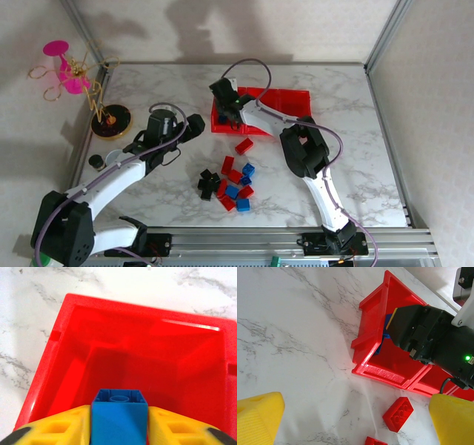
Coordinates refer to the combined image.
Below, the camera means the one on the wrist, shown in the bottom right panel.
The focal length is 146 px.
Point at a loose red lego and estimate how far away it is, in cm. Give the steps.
Position in the image: (400, 414)
Opposite edges: (387, 427), (408, 399)
Size in the image = √((408 − 387)² + (427 − 399)²) = 35 px
Physical size ≈ 6.9 cm
Depth = focal length × physical size ÷ size in the image = 146 × 6.9 ÷ 35 = 28.8 cm
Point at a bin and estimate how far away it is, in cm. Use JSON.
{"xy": [381, 372], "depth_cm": 24.6}
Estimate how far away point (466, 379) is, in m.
0.15
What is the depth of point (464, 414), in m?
0.07
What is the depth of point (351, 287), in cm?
30.4
